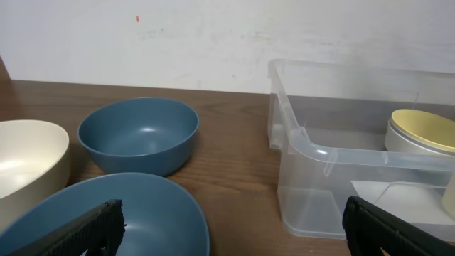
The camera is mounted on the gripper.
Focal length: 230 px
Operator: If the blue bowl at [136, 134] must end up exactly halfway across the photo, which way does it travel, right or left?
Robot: Right
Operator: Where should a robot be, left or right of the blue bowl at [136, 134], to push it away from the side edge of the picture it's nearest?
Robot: Left
